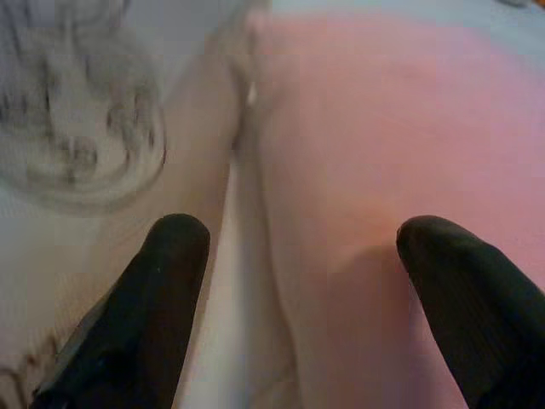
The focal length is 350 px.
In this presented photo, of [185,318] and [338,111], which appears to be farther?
[338,111]

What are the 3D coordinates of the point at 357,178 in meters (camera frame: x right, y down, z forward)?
(0.033, -0.011, 0.142)

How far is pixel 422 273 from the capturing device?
0.289 ft

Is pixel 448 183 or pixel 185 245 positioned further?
pixel 448 183

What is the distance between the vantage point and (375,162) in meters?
0.146

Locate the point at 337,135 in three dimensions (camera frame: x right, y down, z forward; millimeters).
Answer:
(29, -33, 164)

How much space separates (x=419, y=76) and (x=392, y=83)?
1.6 centimetres

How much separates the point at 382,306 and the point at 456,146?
0.294 ft

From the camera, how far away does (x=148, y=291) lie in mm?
65

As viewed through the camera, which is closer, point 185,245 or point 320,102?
point 185,245

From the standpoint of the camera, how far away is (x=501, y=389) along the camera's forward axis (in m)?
0.069

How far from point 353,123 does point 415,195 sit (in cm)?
5.3

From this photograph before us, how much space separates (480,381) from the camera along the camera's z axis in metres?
0.073

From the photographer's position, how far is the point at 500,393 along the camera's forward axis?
0.231 feet

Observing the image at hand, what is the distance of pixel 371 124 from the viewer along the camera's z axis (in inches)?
6.44

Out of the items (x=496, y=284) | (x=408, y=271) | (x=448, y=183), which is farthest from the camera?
(x=448, y=183)

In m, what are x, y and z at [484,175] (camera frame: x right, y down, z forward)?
(0.085, -0.012, 0.142)

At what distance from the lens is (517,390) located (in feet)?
0.221

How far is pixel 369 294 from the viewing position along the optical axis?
0.105m

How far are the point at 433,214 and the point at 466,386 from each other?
0.206ft

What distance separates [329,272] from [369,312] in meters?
0.022

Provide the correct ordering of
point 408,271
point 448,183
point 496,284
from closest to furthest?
point 496,284 → point 408,271 → point 448,183
